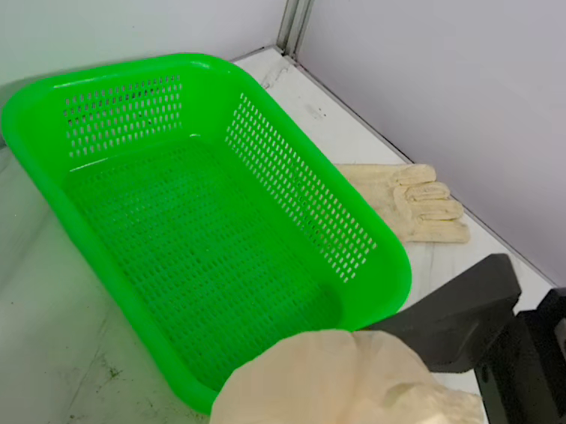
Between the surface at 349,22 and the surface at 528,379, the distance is 70.7 cm.
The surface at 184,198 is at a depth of 61.6 cm.
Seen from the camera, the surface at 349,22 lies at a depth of 80.7 cm.
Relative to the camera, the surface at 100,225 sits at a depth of 57.0 cm.
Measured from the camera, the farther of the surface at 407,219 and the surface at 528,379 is the surface at 407,219.
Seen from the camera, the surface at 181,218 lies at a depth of 59.8 cm.
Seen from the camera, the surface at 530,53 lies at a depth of 63.6 cm.
